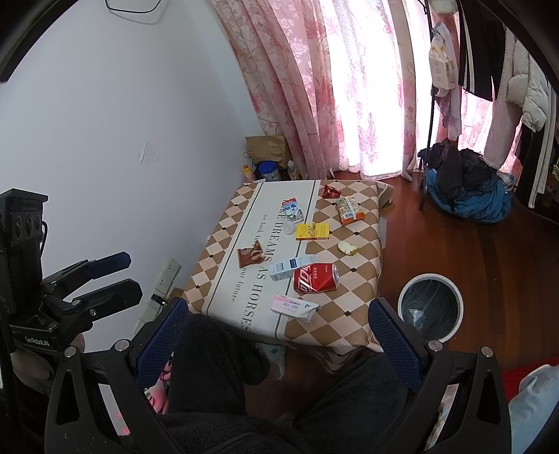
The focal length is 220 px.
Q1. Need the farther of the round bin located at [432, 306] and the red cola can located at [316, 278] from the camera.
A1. round bin

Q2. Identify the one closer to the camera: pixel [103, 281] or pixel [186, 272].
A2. pixel [103, 281]

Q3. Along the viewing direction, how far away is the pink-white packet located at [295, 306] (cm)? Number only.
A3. 49.4

